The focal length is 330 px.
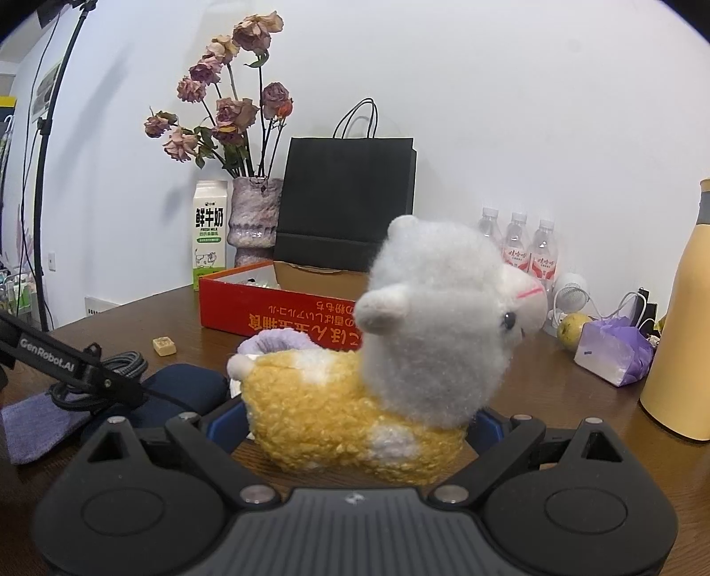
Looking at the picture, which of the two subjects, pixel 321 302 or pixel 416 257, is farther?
pixel 321 302

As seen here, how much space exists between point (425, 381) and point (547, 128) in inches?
28.14

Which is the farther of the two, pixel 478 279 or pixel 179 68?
pixel 179 68

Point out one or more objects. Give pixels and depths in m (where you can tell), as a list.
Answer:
- tall yellow bottle (684, 332)
- yellow-and-white plush alpaca (337, 399): 0.111 m

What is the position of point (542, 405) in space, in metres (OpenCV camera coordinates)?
(0.201, 0.093, 0.308)

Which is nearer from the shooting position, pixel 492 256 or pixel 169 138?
pixel 492 256

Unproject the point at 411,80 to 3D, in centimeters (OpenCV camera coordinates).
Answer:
(11.9, -52.1, 57.2)

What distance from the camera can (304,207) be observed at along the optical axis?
1.959ft

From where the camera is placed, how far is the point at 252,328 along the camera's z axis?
0.41 m

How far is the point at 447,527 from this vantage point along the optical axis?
4.6 cm

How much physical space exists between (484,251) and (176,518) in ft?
0.33

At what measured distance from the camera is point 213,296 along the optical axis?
41.2 centimetres

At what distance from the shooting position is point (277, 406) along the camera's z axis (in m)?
0.11

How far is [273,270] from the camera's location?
2.032 feet

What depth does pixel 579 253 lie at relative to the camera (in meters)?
0.58

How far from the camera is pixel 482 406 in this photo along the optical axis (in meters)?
0.11

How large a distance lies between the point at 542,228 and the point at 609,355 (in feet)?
1.00
